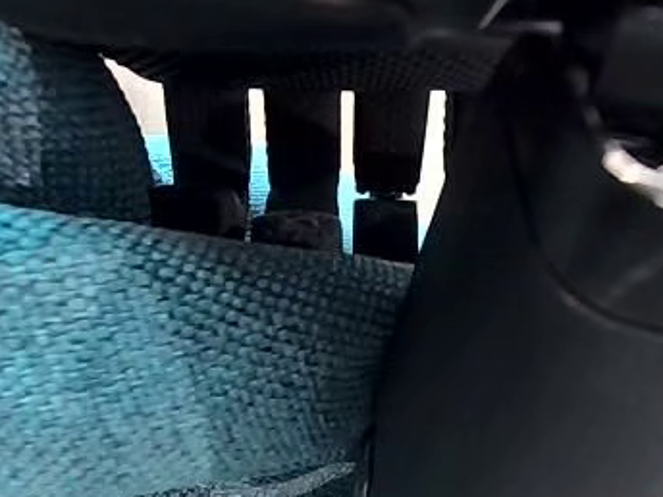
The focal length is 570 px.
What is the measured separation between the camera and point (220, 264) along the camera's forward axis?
0.208 feet

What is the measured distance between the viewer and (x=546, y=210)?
0.05 metres

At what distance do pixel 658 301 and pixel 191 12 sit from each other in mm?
51

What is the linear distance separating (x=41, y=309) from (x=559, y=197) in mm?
52

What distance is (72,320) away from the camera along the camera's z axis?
0.203ft

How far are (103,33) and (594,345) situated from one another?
0.189 ft

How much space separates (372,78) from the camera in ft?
0.23

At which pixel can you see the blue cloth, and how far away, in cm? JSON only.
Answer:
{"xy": [8, 353], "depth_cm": 6.2}

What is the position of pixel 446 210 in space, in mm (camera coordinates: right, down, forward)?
(12, -4, 60)

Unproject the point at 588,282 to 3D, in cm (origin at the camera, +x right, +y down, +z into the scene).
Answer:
(2.3, 0.3, 5.0)

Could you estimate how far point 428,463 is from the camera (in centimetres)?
6.7

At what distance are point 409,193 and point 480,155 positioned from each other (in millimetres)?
72

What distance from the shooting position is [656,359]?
5.1cm

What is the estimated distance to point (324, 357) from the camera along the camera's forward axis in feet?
0.23

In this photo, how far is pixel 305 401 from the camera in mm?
70
